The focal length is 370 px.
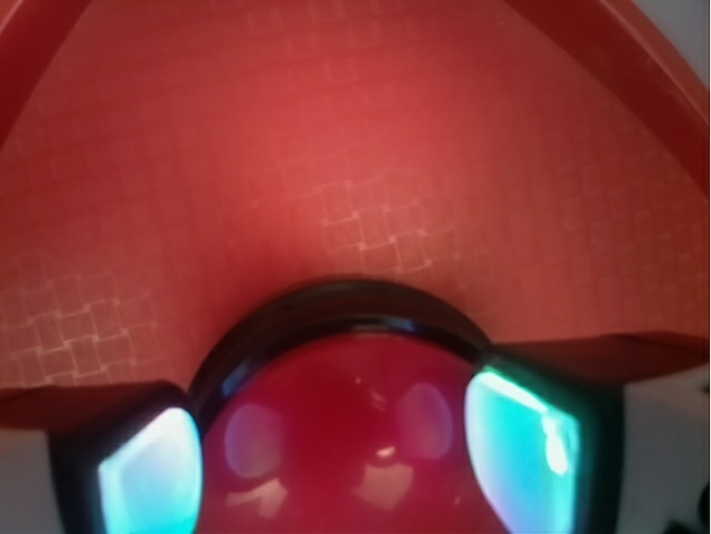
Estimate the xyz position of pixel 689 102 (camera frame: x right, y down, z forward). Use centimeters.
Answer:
(10.3, -5.0, 9.4)

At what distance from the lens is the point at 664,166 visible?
0.104 meters

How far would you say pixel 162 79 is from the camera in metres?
0.091

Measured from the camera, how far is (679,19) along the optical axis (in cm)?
10.1

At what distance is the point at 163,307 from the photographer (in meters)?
0.097

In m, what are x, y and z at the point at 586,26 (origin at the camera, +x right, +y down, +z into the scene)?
(0.069, -0.068, 0.092)

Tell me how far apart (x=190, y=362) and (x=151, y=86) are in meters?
0.073

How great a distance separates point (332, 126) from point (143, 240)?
0.058 m

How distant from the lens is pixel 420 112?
97 mm

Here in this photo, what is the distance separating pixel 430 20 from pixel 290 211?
64 mm

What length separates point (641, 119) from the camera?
10.2 cm

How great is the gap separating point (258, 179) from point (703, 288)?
0.147 metres

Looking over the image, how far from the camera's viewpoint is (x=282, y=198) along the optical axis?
97 millimetres

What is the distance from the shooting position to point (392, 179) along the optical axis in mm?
98

